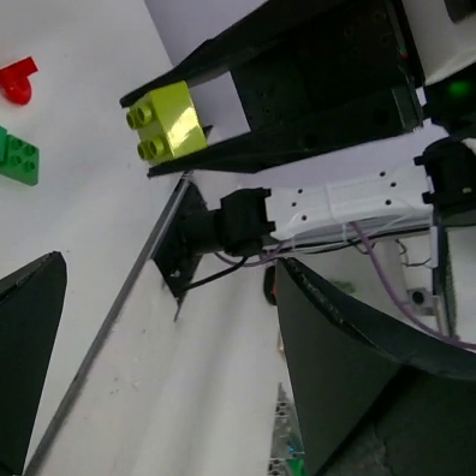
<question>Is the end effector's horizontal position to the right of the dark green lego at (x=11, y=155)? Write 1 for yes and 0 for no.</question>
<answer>1</answer>
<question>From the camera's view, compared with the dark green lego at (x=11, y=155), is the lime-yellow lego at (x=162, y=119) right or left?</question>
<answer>Right.</answer>
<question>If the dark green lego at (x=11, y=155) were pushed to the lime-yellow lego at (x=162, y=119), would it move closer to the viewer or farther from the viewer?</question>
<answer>Closer.</answer>
